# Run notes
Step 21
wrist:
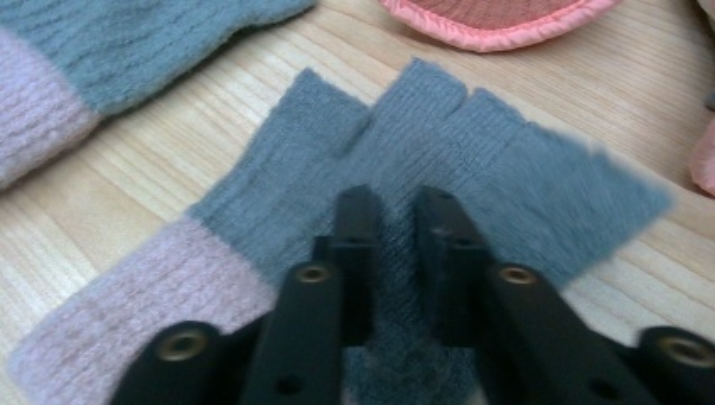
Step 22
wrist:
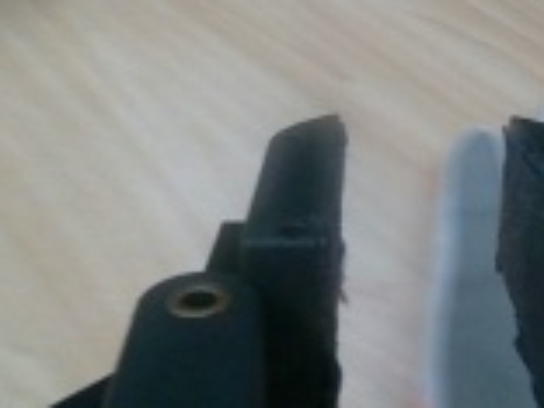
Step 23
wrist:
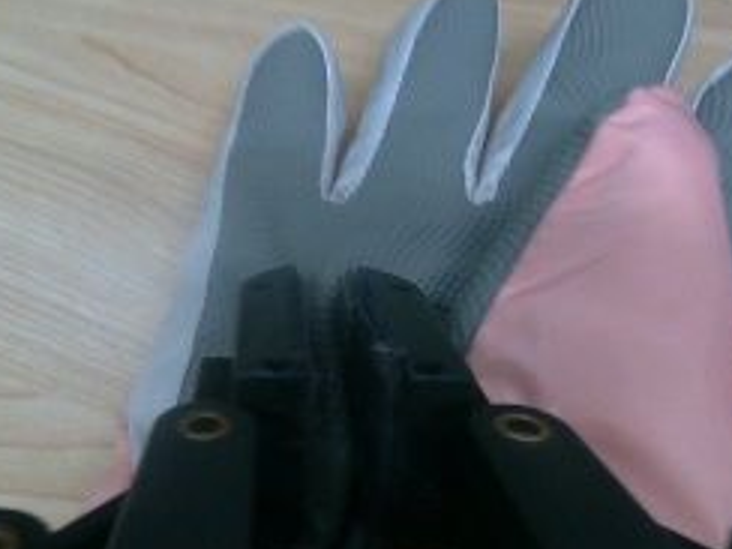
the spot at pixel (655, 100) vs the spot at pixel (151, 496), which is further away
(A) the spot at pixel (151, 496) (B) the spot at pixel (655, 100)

B

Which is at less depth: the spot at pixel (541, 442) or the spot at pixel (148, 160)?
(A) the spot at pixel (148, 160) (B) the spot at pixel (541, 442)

B

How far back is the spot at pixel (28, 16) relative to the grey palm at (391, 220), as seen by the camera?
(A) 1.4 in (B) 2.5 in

A

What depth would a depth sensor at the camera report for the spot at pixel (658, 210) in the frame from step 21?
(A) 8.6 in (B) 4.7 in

B

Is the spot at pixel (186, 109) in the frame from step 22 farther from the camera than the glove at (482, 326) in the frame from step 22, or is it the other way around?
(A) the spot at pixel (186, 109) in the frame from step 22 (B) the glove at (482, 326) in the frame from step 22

A

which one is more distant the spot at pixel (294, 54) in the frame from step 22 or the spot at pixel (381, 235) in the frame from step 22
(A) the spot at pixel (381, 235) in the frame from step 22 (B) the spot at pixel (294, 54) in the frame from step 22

B

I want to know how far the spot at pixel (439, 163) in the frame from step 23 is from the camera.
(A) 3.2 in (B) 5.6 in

B

